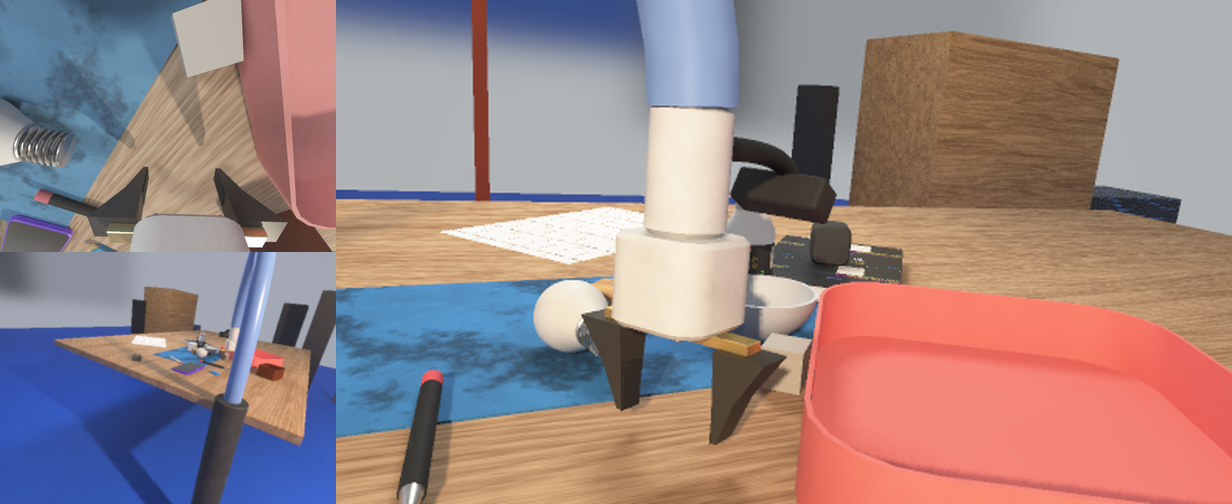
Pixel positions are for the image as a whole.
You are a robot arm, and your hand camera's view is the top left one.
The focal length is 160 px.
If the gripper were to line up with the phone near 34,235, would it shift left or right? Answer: left
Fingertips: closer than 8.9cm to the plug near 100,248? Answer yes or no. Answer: no
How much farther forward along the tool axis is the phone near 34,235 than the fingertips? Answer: 0.6cm
